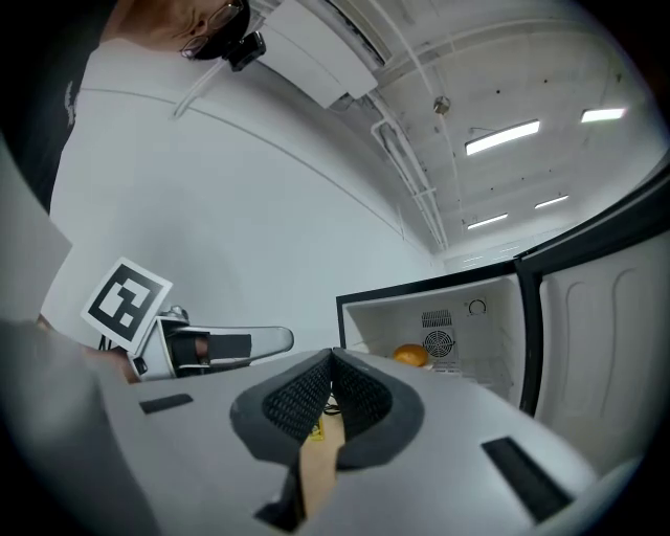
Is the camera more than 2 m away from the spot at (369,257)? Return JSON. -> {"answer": false}
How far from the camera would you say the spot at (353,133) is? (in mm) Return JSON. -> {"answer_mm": 1663}
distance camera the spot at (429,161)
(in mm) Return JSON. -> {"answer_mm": 2184}
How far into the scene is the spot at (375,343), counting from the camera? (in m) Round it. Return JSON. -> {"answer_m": 0.44}
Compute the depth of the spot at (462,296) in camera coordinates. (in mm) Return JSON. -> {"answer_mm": 355}
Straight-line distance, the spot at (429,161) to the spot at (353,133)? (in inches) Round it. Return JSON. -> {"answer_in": 59}
